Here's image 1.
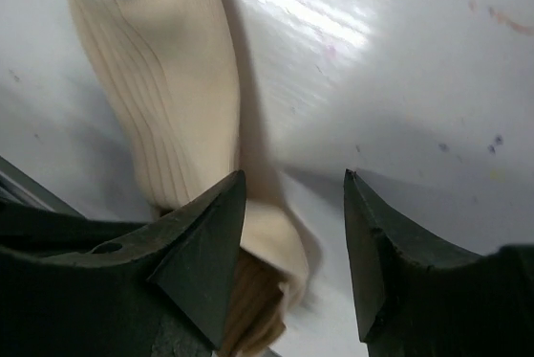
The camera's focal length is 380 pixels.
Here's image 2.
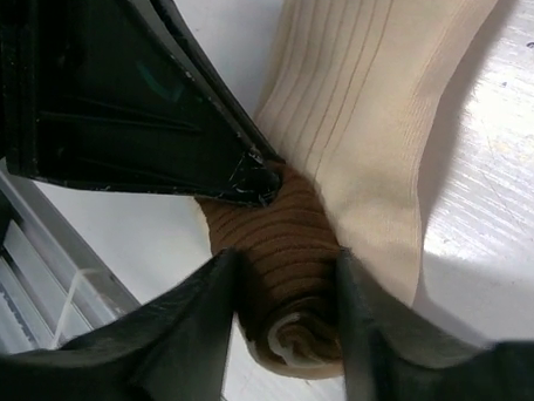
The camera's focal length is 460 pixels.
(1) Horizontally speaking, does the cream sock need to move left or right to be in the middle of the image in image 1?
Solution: right
